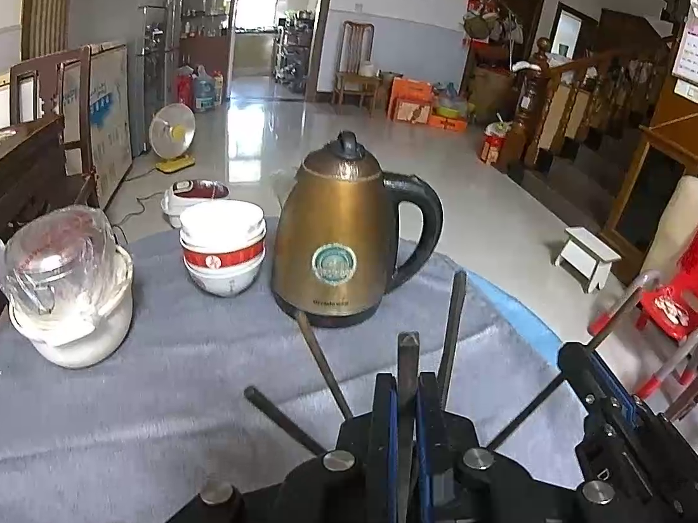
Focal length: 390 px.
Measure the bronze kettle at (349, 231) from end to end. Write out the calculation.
Physical size ≈ 21.1 cm
Edge pixels: (295, 312), (391, 172)
Size in pixels = √((391 − 295)² + (312 − 172)²) = 170 px
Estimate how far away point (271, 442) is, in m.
0.355
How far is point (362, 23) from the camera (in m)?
3.656
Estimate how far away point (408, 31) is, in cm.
386.7
